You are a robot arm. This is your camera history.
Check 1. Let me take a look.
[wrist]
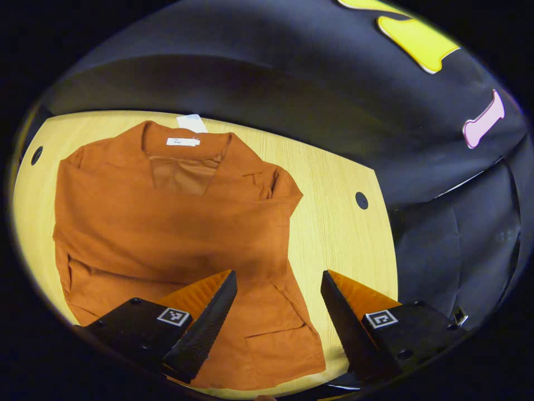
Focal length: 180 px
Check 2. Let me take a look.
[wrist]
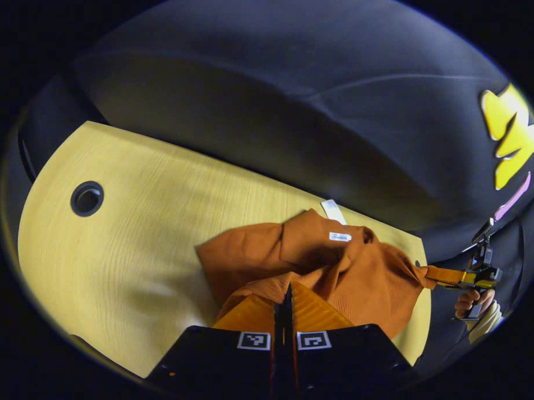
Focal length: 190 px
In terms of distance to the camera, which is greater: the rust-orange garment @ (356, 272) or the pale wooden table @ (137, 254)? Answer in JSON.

{"estimate": "rust-orange garment"}

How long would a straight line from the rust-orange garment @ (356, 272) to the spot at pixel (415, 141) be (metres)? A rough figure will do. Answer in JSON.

{"estimate_m": 0.20}

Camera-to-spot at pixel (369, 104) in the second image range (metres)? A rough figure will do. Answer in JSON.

{"estimate_m": 0.10}

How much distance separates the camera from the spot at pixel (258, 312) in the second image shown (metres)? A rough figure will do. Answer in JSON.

{"estimate_m": 0.09}

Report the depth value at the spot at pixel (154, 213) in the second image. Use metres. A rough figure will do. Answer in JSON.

{"estimate_m": 0.19}

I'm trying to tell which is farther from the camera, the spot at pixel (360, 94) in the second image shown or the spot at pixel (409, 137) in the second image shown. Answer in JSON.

{"estimate": "spot at pixel (409, 137) in the second image shown"}

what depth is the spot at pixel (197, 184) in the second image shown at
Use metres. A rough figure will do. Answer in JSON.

{"estimate_m": 0.24}

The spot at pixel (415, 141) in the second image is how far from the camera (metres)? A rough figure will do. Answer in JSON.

{"estimate_m": 0.12}

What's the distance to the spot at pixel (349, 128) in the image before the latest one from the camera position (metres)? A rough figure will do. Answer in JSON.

{"estimate_m": 0.30}

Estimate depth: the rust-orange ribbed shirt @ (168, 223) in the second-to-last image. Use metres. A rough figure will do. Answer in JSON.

{"estimate_m": 0.20}

